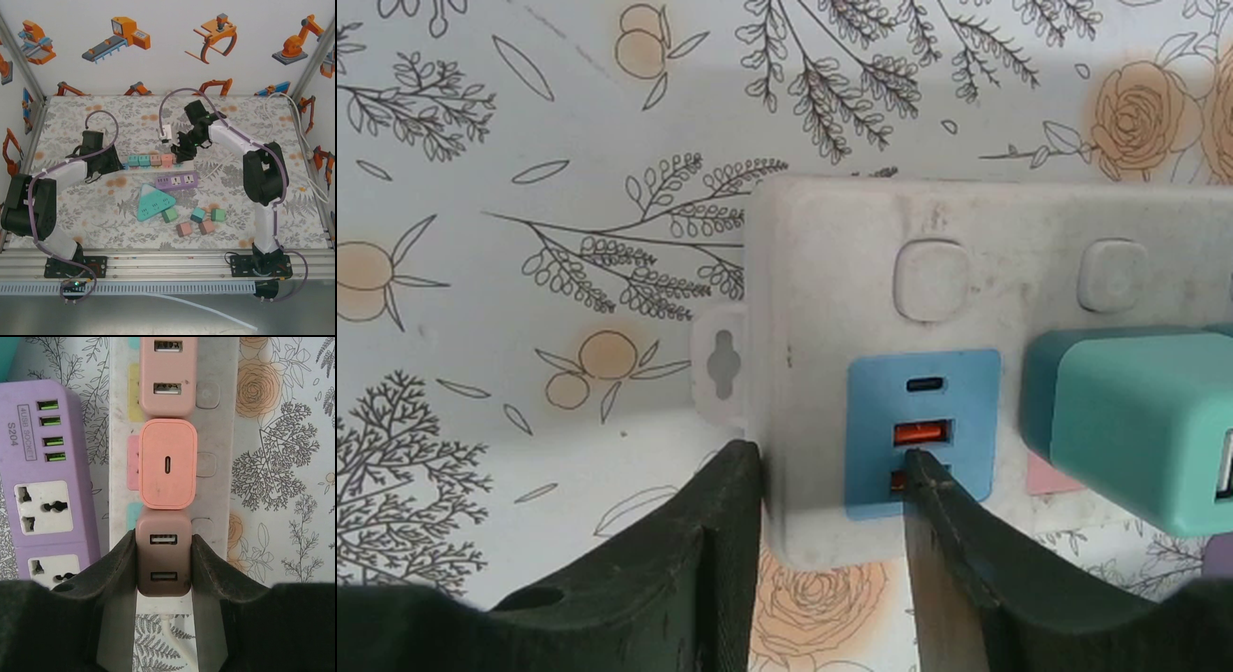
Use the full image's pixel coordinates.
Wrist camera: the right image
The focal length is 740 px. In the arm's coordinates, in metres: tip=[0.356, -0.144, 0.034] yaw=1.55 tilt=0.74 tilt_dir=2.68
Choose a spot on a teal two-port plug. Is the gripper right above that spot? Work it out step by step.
Teal two-port plug: at (1208, 433)
Spot straight below the gripper: (829, 461)
Error right in the image ≈ 0.044 m
Error up in the image ≈ 0.015 m
Image right, in the arm's axes = (cos(yaw), sin(yaw)) = (cos(1.55), sin(1.55)) = (0.021, 1.000)
Image up, in the arm's axes = (-sin(yaw), cos(yaw)) = (-1.000, 0.021)
Move = error right × image right + error up × image up = 0.044 × (0.021, 1.000) + 0.015 × (-1.000, 0.021) = (-0.014, 0.044) m
Target = tip + move = (0.356, -0.144) + (-0.014, 0.044) = (0.342, -0.100) m
Distance to move = √((-0.014)² + 0.044²) = 0.046 m
Lined up (within 0.02 m)? 0.046 ≥ 0.02, so no
